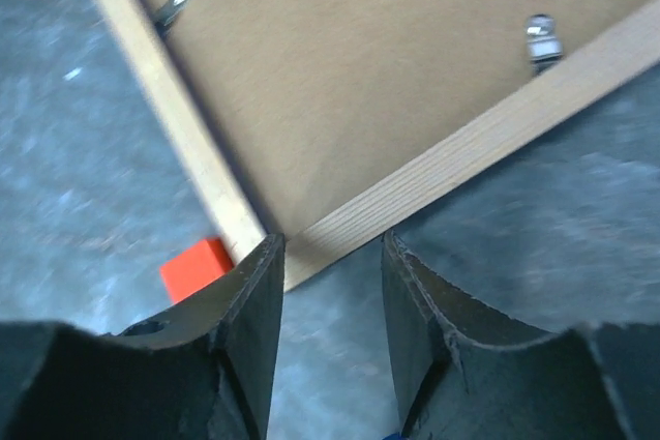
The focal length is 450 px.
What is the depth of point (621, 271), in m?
0.14
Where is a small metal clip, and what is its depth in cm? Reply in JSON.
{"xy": [544, 46], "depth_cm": 14.3}
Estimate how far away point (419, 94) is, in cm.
15.8
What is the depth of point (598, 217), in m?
0.14
